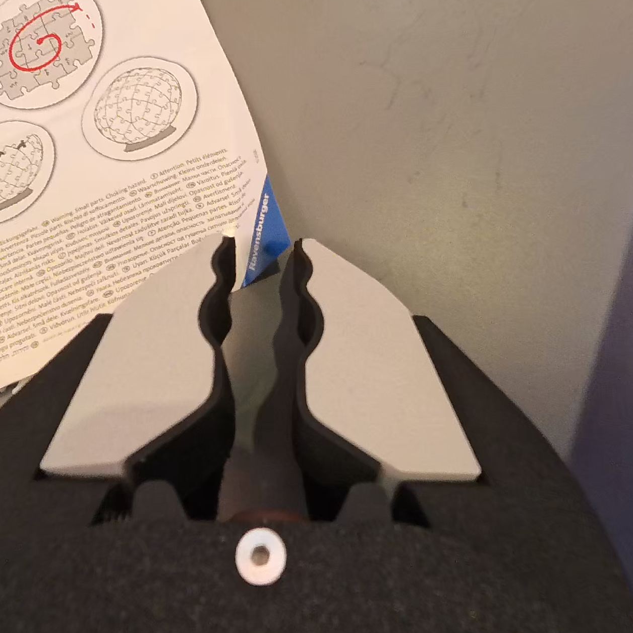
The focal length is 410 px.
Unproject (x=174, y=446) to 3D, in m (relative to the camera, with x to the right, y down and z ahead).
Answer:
(-0.024, 0.020, 0.066)

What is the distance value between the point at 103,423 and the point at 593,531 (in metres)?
0.074

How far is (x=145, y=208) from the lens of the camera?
0.149 m

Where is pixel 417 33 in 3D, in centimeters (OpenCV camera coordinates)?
(3.9, -11.2, 15.5)

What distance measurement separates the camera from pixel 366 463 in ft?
0.225

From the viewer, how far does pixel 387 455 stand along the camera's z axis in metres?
0.069

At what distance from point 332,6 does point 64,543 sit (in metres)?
0.194

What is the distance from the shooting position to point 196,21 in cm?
15.7

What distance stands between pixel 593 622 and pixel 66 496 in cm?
6.9

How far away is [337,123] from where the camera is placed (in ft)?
0.500

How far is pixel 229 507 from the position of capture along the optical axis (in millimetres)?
139

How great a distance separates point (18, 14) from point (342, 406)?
22.8 centimetres

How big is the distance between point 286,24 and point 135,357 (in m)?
0.154

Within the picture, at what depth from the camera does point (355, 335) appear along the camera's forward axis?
0.297 feet

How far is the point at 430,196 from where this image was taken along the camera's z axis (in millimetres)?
149

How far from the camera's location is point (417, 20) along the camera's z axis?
15.6 centimetres

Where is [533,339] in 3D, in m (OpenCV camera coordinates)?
(0.069, 0.006, 0.144)
